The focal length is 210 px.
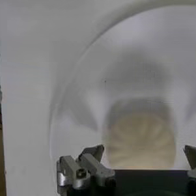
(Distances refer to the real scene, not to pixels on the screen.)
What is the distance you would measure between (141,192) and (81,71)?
151 millimetres

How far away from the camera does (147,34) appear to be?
240 millimetres

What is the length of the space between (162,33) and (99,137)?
0.143 metres

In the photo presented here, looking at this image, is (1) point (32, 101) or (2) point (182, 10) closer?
(2) point (182, 10)

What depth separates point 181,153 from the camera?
252mm

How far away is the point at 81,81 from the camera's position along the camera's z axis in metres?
0.249

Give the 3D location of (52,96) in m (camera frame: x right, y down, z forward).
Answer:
(-0.053, -0.001, 0.270)

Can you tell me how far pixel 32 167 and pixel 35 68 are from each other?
11.8 centimetres

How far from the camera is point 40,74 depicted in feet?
0.890

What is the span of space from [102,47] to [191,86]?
11.8 cm

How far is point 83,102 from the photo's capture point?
253mm

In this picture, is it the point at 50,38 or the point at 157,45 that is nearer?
the point at 157,45

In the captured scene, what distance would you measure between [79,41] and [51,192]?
0.185 metres

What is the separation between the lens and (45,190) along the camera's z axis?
0.880 feet

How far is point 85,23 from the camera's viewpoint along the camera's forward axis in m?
0.267

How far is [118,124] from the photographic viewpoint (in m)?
0.257

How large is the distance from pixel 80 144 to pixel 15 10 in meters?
0.179

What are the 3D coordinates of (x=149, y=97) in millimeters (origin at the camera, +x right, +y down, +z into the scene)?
(63, -1, 254)

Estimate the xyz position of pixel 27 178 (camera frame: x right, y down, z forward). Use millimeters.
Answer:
(-82, 96, 270)

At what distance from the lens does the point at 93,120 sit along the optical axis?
257 mm
